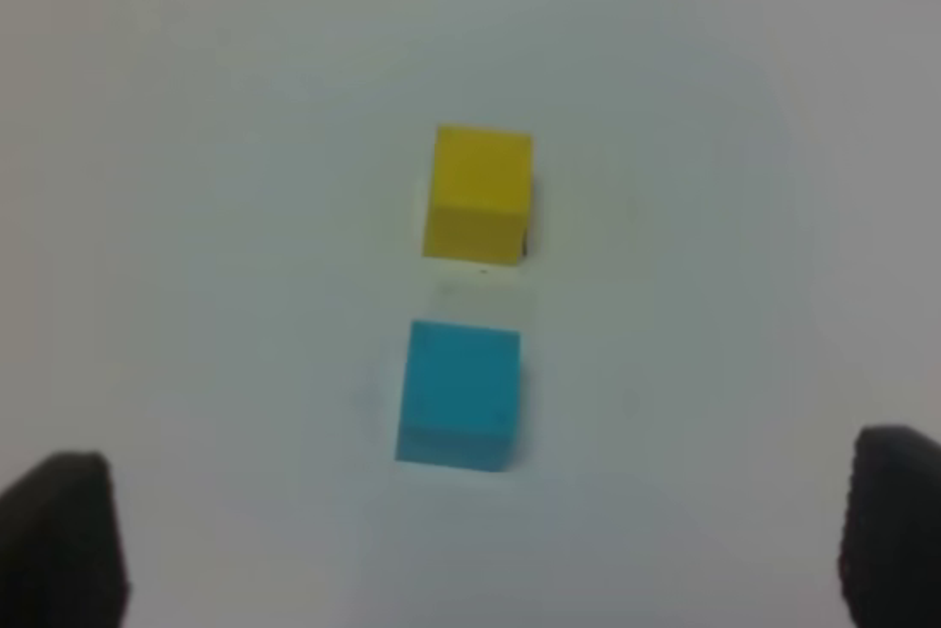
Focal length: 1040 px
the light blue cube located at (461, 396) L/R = Right.
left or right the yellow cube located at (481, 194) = Right.
